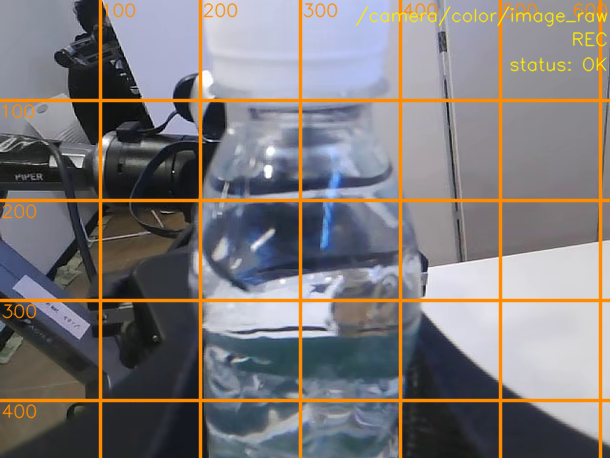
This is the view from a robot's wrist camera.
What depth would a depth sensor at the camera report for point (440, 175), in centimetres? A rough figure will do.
112
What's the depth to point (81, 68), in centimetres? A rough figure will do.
214
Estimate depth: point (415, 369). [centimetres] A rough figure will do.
8
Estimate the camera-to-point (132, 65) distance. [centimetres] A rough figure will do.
106
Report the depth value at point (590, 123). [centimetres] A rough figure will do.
105
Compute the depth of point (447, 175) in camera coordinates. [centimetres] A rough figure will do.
112
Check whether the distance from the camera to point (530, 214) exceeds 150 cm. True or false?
false
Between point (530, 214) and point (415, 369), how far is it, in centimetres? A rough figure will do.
122
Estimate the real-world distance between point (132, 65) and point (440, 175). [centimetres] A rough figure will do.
75
